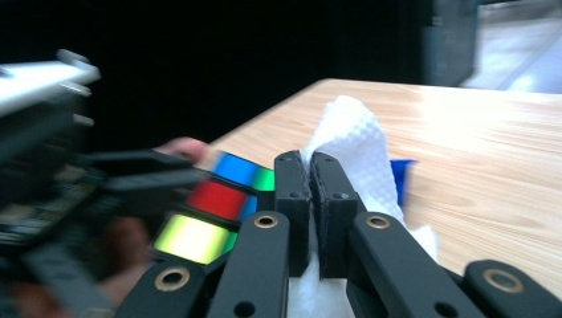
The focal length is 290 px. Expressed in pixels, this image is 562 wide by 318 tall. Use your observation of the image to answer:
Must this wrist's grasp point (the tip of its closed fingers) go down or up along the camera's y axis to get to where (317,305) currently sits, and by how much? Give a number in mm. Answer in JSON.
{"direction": "down", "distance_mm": 35}

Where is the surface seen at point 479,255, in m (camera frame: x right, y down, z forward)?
(0.159, 0.077, 0.228)

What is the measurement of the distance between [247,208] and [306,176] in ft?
0.210

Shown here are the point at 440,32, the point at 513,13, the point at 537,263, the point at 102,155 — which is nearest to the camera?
the point at 102,155

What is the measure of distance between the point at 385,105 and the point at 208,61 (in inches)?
32.03

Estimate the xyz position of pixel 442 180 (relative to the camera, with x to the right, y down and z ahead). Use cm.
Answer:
(17.4, 2.4, 30.7)

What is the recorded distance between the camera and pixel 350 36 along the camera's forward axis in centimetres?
137.4

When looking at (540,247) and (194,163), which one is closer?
(194,163)

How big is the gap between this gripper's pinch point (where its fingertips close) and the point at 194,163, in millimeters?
80

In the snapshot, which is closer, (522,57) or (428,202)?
(428,202)

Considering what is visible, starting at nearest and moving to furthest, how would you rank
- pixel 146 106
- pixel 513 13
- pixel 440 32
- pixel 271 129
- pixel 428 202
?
pixel 428 202
pixel 271 129
pixel 146 106
pixel 440 32
pixel 513 13

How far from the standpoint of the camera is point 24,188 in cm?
11.7

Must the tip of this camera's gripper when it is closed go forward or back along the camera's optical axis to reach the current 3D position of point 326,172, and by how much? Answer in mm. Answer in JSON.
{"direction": "back", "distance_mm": 22}

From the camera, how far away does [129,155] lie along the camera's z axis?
0.519 feet

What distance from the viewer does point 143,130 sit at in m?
0.997

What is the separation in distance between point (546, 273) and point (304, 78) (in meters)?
1.317

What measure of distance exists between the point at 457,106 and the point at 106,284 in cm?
46.7

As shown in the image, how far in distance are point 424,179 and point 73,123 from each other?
1.037ft

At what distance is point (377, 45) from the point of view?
1327 millimetres

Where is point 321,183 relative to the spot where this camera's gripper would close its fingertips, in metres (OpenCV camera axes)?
(0.003, 0.001, -0.027)

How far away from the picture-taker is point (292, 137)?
0.487 metres

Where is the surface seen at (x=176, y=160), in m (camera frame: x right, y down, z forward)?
(-0.057, 0.001, 0.160)

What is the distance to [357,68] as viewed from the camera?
144.0 cm

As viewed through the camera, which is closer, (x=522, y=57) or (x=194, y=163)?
(x=194, y=163)

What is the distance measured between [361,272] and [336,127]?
0.207 feet

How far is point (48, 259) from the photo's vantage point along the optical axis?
10.9cm

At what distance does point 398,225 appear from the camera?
0.068 m
